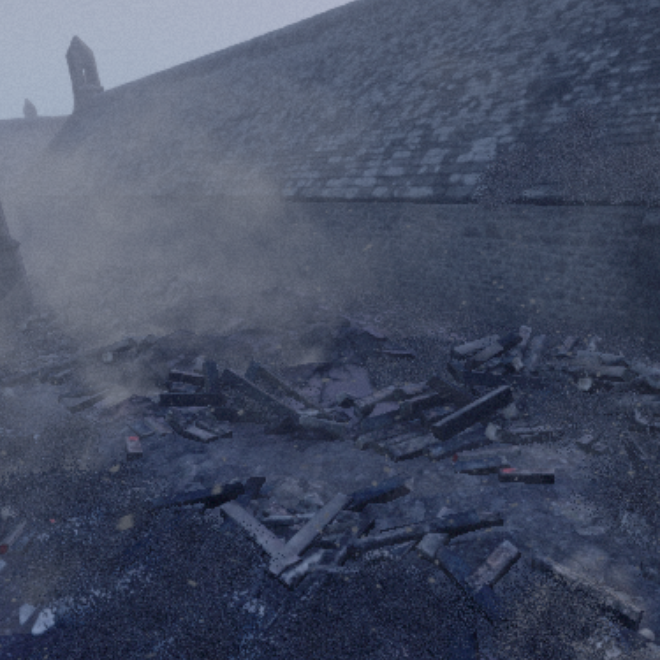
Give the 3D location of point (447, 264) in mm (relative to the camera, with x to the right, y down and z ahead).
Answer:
(2798, -1549, 13534)

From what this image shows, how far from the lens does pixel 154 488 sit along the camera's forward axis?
305 inches

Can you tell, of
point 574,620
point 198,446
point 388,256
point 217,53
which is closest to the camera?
point 574,620

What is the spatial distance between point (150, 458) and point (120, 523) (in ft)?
6.84

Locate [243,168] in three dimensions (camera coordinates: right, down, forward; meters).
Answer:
(-3.07, -5.71, 19.89)

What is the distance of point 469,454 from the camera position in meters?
7.72

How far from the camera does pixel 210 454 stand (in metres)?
8.58

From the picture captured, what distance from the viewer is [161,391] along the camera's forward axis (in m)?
10.7

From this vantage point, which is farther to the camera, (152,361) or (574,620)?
(152,361)

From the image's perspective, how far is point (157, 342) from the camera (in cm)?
1229

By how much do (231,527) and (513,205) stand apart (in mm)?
8780

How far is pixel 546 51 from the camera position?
43.5 ft

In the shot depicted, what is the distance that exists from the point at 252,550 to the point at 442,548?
2031 millimetres

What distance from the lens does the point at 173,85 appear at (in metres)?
31.0

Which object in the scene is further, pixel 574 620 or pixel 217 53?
pixel 217 53

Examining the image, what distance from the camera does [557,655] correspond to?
15.6ft

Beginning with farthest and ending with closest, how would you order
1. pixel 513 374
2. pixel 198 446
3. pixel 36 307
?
pixel 36 307 → pixel 513 374 → pixel 198 446

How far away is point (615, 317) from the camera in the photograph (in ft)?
35.9

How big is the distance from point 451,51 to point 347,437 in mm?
11983

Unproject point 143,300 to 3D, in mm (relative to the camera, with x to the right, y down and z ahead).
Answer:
(-6017, -958, 17983)

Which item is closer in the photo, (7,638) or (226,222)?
(7,638)

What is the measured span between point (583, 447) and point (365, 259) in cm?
896

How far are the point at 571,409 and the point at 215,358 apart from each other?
685 cm
